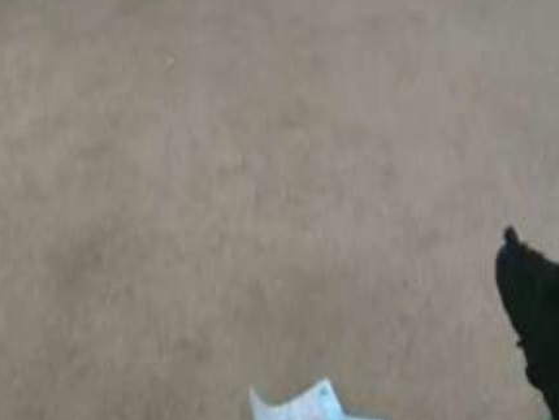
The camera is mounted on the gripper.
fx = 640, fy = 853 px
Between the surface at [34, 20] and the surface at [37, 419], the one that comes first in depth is the surface at [37, 419].
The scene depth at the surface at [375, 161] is 0.863 m.
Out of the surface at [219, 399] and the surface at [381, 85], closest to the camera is the surface at [219, 399].
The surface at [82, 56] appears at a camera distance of 1.104 m.
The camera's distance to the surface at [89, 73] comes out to 1.068 m.
